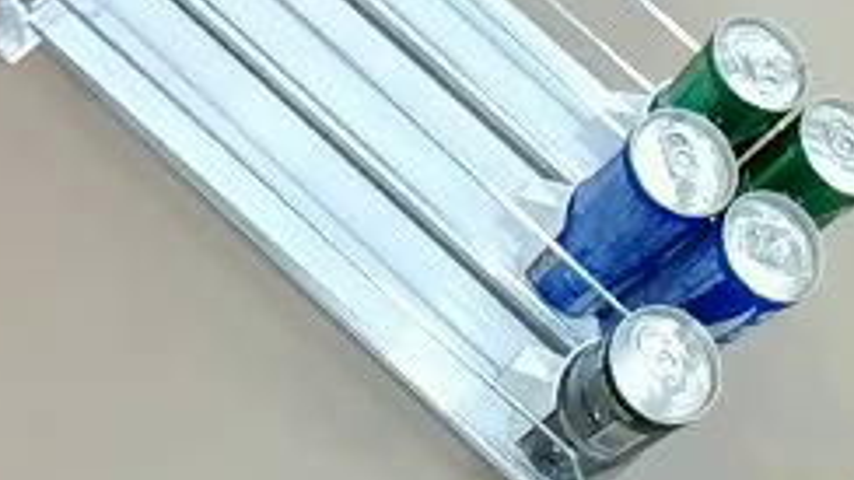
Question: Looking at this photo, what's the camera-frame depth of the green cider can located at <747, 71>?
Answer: Roughly 563 mm

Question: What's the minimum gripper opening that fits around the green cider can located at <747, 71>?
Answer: Roughly 48 mm

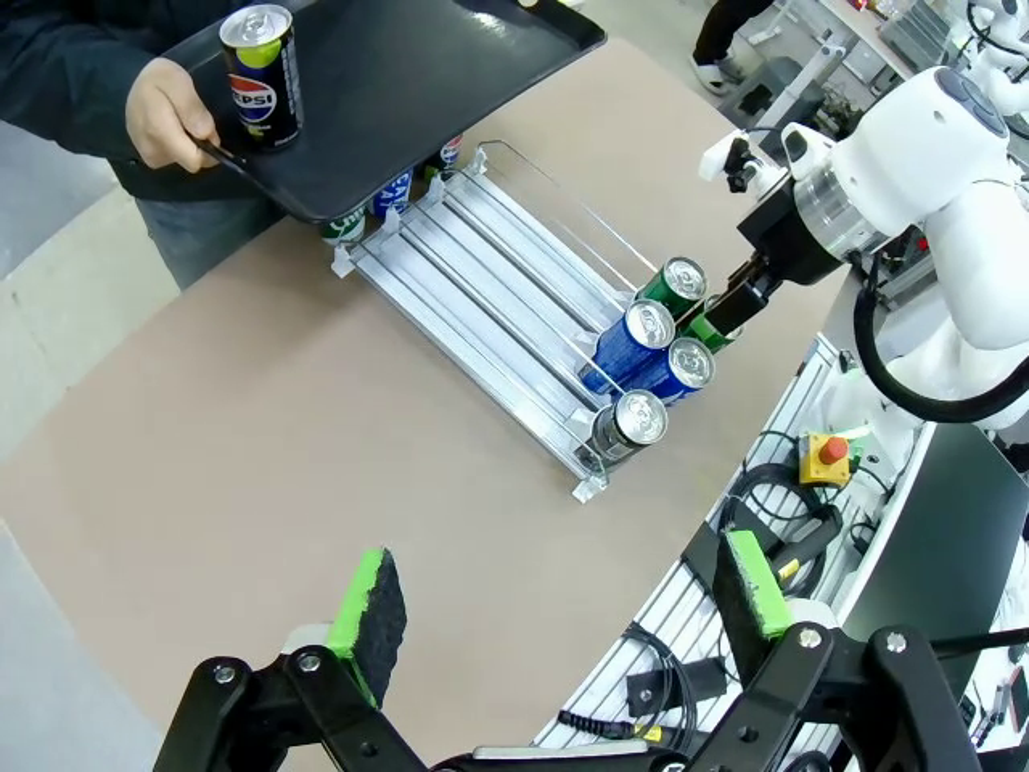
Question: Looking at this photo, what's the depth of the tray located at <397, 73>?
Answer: Roughly 507 mm

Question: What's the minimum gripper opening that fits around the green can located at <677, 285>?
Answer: Roughly 50 mm

